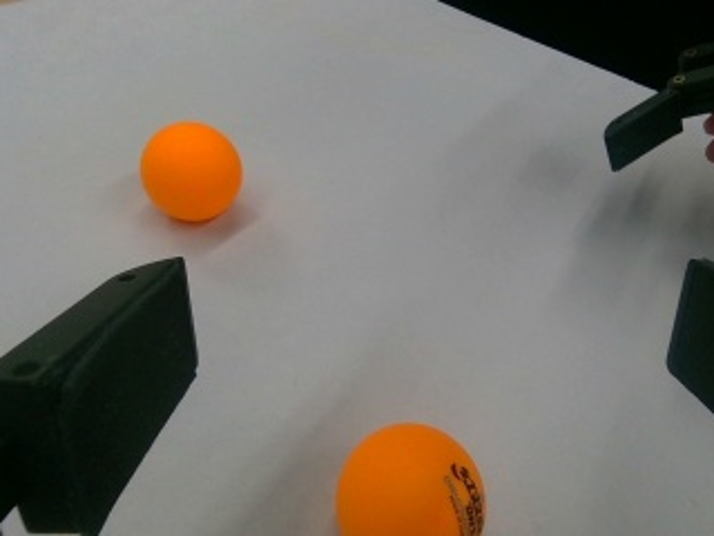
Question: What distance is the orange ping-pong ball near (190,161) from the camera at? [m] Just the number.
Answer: 0.188

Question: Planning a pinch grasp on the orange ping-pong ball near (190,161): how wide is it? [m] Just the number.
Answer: 0.038

